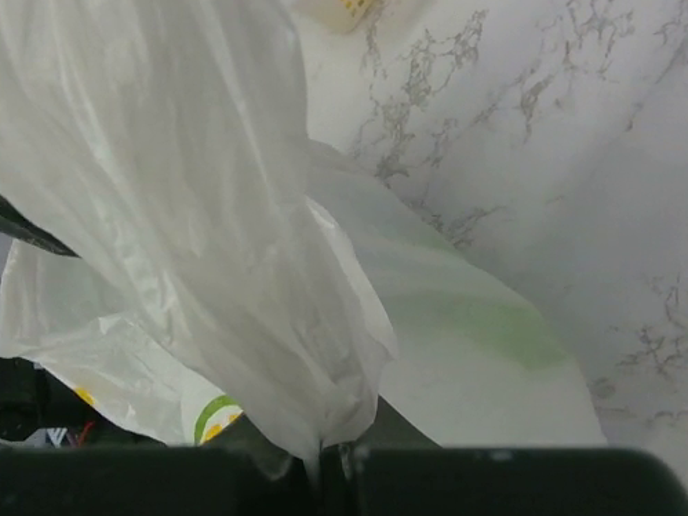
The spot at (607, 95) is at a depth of 37.7 centimeters.
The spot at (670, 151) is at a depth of 34.7 centimeters.
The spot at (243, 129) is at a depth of 8.6 centimeters.
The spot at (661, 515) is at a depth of 3.1 centimeters.
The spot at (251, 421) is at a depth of 8.4 centimeters.
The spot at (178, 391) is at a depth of 20.4 centimeters.
